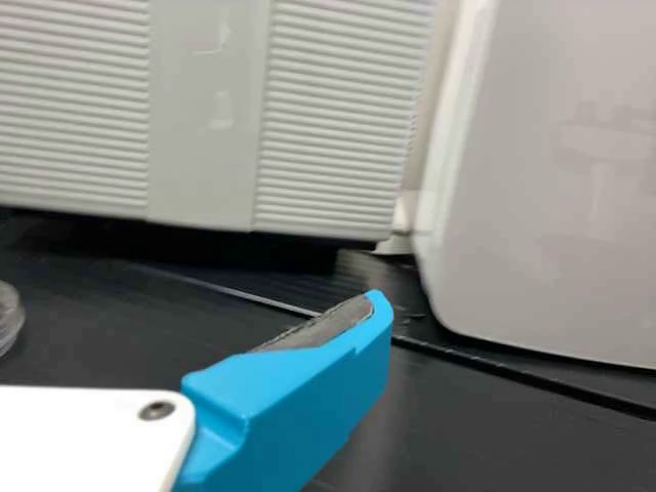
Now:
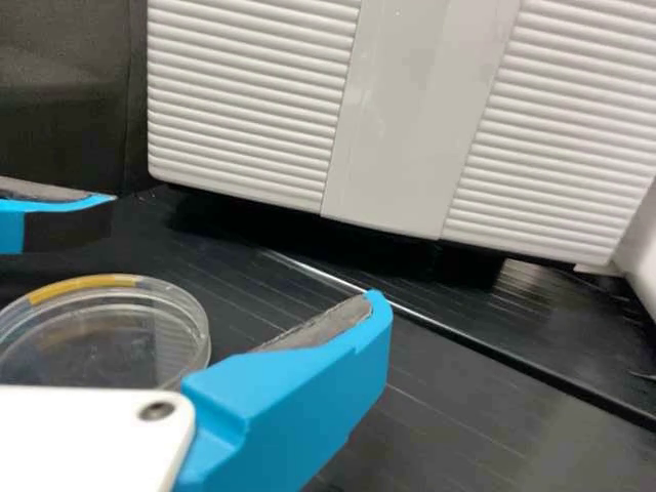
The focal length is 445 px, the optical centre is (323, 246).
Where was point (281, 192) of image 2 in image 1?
[108, 203]
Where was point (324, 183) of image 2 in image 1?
[145, 191]
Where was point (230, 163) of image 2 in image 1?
[57, 183]
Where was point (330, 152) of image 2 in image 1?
[144, 163]
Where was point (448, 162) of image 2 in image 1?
[244, 162]
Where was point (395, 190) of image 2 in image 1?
[207, 190]
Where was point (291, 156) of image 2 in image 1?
[111, 170]
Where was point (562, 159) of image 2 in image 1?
[332, 151]
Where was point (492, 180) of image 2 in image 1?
[283, 173]
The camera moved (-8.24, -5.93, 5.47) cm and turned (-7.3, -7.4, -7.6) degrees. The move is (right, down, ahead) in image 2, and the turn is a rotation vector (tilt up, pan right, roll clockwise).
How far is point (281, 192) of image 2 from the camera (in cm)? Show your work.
In image 1: (108, 203)
Lens distortion: small
Without the rotation = (108, 203) rotated by (7.3, 7.4, 7.6) degrees = (182, 125)
Shift in x = 182 - 281 = -99 px
Pixels from centre = 182 - 323 = -141 px
Depth = (focal length × move right - pixels from centre × move ahead) / shift = (445 × (-8.24) - (-141) × 5.47) / (-99) = (-3666.8 - (-771.27)) / (-99) = -2895.53 / (-99) = 29.2 cm
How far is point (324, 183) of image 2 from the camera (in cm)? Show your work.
In image 1: (145, 191)
Lens distortion: small
Without the rotation = (145, 191) rotated by (7.3, 7.4, 7.6) degrees = (217, 117)
Shift in x = 217 - 324 = -107 px
Pixels from centre = 217 - 323 = -106 px
Depth = (focal length × move right - pixels from centre × move ahead) / shift = (445 × (-8.24) - (-106) × 5.47) / (-107) = (-3666.8 - (-579.82)) / (-107) = -3086.98 / (-107) = 28.9 cm
